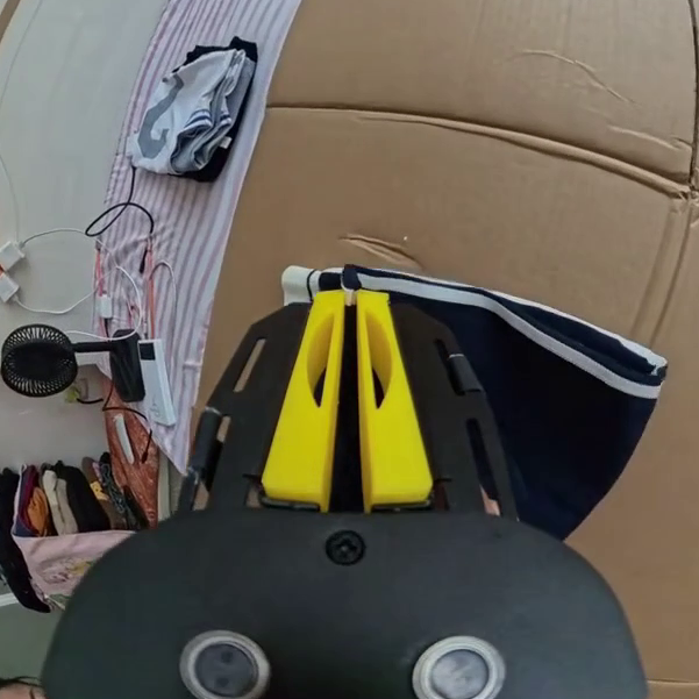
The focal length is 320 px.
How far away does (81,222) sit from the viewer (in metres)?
0.80

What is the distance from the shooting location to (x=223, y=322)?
0.57 meters

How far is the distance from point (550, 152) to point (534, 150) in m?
0.02

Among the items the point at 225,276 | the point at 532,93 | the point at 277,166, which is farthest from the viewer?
the point at 225,276

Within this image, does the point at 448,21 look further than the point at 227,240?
No

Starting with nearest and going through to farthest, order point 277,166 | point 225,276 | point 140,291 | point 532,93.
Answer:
1. point 532,93
2. point 277,166
3. point 225,276
4. point 140,291

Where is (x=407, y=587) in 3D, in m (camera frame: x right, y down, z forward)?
(0.010, 0.040, 0.046)

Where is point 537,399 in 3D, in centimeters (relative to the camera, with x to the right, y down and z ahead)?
(18.2, 5.3, 28.9)

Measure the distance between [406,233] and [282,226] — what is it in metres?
0.20

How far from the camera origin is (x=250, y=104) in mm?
475

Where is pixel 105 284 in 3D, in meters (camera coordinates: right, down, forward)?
(-0.815, -0.188, 0.889)

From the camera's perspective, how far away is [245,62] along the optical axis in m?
0.42

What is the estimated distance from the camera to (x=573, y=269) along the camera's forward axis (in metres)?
0.26

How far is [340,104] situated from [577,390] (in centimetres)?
45.2

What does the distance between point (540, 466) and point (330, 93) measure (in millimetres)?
538

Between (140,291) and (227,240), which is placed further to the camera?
(140,291)

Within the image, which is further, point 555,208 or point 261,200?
point 261,200

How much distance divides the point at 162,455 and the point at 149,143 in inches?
39.11

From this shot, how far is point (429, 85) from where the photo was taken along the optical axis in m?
0.29

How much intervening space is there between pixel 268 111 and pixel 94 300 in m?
0.95

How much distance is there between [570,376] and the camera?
266 mm

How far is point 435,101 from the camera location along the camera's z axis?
0.30m

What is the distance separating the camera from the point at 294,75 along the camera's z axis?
1.300ft
